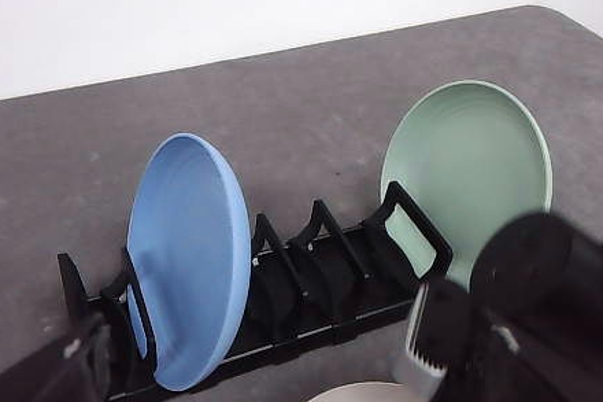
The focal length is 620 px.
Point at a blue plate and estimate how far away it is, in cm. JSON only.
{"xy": [189, 224], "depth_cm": 51.9}
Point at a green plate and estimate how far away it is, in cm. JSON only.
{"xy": [466, 152], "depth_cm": 60.6}
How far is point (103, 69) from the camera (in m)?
0.84
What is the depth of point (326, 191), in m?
0.72
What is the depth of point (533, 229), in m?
0.30
